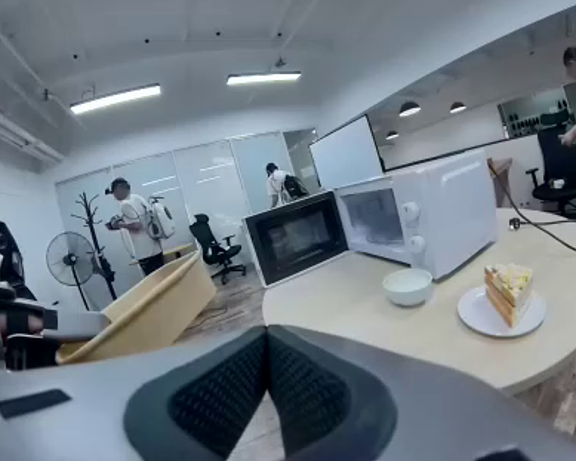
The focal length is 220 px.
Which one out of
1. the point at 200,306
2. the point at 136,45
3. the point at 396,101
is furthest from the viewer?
the point at 396,101

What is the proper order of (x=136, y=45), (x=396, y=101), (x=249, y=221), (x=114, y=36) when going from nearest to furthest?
(x=249, y=221) < (x=114, y=36) < (x=136, y=45) < (x=396, y=101)

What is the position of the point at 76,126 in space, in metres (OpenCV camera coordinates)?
(-3.593, -1.714, 2.626)

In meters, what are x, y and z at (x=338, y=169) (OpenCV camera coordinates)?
(0.727, -0.859, 3.093)

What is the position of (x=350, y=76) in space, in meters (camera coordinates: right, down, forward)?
(1.154, -2.721, 3.415)

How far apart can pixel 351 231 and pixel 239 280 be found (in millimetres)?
2764

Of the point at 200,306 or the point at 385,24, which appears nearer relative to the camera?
the point at 200,306

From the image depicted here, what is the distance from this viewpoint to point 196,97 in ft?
11.451

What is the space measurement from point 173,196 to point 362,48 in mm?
4071

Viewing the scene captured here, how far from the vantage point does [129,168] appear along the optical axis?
3.155m

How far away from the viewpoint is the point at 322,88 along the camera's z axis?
408.2 cm

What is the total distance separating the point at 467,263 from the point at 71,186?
4.656 m

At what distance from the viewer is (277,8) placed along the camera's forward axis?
2.305m

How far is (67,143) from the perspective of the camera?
8.534 feet

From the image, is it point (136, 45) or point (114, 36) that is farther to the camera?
point (136, 45)

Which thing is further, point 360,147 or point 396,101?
point 396,101

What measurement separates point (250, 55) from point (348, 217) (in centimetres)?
383.0

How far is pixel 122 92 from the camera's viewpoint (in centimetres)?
202.2

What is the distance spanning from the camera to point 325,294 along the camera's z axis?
58.5 centimetres

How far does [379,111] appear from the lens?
3.609 m

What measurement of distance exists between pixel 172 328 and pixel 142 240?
237.1 cm

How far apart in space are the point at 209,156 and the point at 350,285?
3804mm

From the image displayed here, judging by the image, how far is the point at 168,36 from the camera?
7.247 feet
